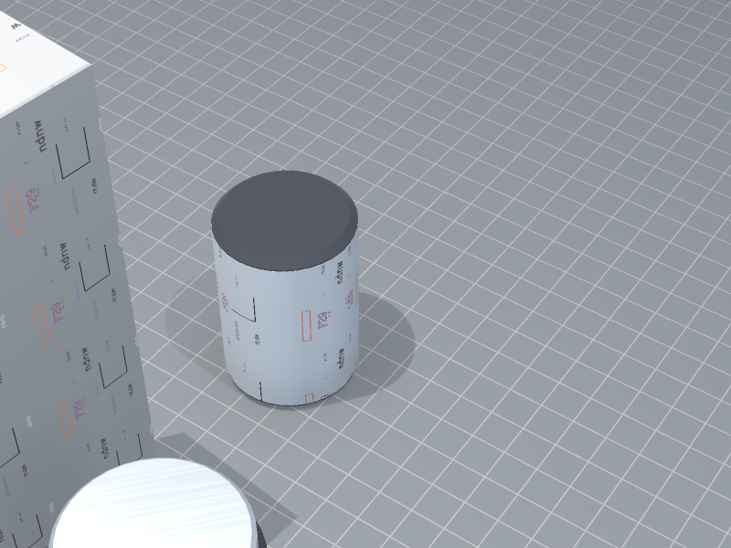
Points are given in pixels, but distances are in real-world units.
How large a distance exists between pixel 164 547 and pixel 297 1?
22.75 inches

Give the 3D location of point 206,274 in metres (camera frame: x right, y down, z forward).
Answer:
(-0.094, 0.000, 0.830)

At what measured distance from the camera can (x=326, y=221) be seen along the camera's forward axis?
0.700 m

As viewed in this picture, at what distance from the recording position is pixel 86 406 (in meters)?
0.608

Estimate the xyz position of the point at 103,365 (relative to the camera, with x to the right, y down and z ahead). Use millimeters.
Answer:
(-112, 39, 604)

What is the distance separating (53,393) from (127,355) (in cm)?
4.1

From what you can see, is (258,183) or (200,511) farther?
(258,183)

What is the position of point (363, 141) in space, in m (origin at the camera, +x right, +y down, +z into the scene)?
(-0.001, -0.087, 0.918)

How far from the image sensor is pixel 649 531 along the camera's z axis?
700 mm

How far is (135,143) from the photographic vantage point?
36.06 inches

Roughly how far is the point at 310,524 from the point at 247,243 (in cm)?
14.4

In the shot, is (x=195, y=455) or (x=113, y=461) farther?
(x=195, y=455)

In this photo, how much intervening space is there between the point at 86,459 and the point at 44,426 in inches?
1.63

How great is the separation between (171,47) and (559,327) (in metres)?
0.366

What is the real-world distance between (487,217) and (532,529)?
0.757ft

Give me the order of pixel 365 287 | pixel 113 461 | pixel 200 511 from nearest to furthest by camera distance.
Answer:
pixel 200 511
pixel 113 461
pixel 365 287

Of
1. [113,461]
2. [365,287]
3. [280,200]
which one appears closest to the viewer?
[113,461]

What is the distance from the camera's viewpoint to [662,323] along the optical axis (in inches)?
31.56

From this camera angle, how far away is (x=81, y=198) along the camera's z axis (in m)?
0.541

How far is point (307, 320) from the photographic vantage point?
70.8cm

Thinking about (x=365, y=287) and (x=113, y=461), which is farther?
(x=365, y=287)

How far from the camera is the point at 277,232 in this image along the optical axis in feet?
2.277

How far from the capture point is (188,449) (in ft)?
2.416
